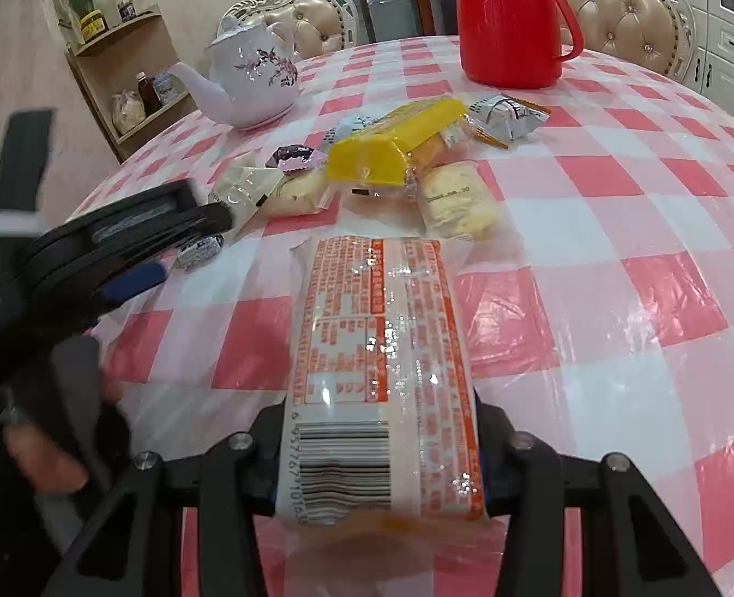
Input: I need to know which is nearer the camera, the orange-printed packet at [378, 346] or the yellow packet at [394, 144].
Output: The orange-printed packet
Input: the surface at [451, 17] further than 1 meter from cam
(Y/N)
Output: Y
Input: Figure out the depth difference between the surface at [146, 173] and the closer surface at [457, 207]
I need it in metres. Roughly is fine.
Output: 0.27 meters
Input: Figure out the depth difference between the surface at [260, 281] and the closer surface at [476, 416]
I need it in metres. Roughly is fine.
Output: 0.11 meters
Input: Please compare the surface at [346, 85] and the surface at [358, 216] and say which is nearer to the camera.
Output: The surface at [358, 216]
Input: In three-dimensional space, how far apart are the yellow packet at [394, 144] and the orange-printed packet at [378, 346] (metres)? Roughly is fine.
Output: 0.13 meters
